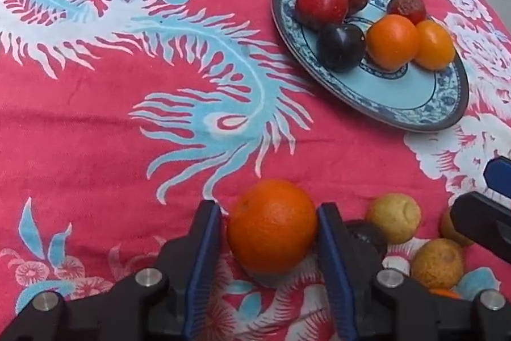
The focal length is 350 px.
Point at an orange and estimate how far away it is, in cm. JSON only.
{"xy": [271, 229], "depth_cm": 10.7}
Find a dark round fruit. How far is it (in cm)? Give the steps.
Position in the image: (340, 45)
Opposite edges: (341, 25), (341, 71)
Apparent span = 71 − 25 = 46 px
Actual span ≈ 2.5 cm
Depth = focal length × actual span / apparent span = 350 × 2.5 / 46 = 19.0 cm
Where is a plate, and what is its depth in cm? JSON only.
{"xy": [413, 99], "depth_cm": 20.3}
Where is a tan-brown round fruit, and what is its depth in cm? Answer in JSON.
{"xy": [438, 265], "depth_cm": 12.6}
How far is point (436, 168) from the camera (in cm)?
18.1
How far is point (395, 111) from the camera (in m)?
0.19
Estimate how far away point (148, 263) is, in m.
0.11
